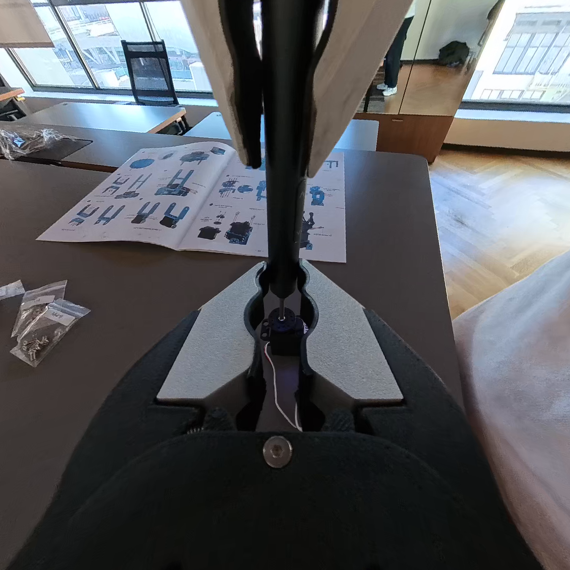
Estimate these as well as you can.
The small black servo motor located at (282, 336) closer than 80 millimeters to the lens? Answer: nope
Okay, the point at (550, 439) versus the open instruction booklet located at (172, 197): which one's closer to the camera? Answer in a sentence. Answer: Between the point at (550, 439) and the open instruction booklet located at (172, 197), the one that comes first in depth is the point at (550, 439).
How far apart, point to point, are the small black servo motor located at (282, 336) and the dark counter located at (154, 277), in mm? Roughly is fine. Answer in a sentence. Answer: A straight line from the small black servo motor located at (282, 336) to the dark counter located at (154, 277) would be 181 millimeters long.
Does the camera see the point at (268, 191) at a greater distance than the dark counter located at (154, 277)? Answer: nope
Out of the point at (7, 105) and the point at (253, 488), which is closer in? Answer in a sentence. Answer: Between the point at (7, 105) and the point at (253, 488), the lens is nearest to the point at (253, 488).
Can you tell if the point at (16, 213) is closer to the camera than the point at (424, 127)? Answer: yep
What's the depth to the point at (106, 486), in mm? Roughly is fine. Answer in a sentence. Answer: The point at (106, 486) lies at roughly 46 millimeters from the camera.
Could you tell me how far apart the open instruction booklet located at (172, 197) and the point at (424, 127) really are, in mm? Roughly is fine. Answer in a sentence. Answer: The point at (424, 127) lies at a distance from the open instruction booklet located at (172, 197) of about 2797 millimeters.
